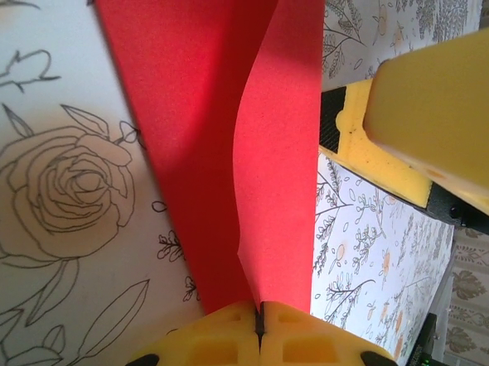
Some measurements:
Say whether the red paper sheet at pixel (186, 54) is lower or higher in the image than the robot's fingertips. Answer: higher
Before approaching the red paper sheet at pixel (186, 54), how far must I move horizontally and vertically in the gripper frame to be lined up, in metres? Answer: 0.017 metres left; 0.070 metres up
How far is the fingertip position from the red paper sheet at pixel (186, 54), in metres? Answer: 0.073 metres
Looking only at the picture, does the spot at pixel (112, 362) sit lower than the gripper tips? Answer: yes
